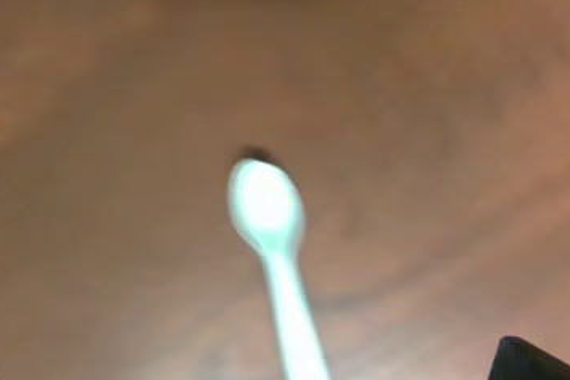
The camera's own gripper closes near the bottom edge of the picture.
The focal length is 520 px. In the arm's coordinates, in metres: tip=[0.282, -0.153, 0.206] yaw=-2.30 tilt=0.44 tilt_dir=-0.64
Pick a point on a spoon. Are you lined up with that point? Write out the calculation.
Spoon: at (266, 211)
Going straight down, the gripper lands at: (248, 244)
Error right in the image ≈ 0.010 m
Error up in the image ≈ 0.020 m
Image right, in the arm's axes = (cos(yaw), sin(yaw)) = (cos(-2.30), sin(-2.30)) = (-0.666, -0.746)
Image up, in the arm's axes = (-sin(yaw), cos(yaw)) = (0.746, -0.666)
Move = error right · image right + error up · image up = 0.010 · (-0.666, -0.746) + 0.020 · (0.746, -0.666) = (0.008, -0.021) m
Target = tip + move = (0.282, -0.153) + (0.008, -0.021) = (0.290, -0.174) m
Distance to move = √(0.008² + (-0.021)²) = 0.022 m
Lined up (within 0.02 m)? 0.022 ≥ 0.02, so no
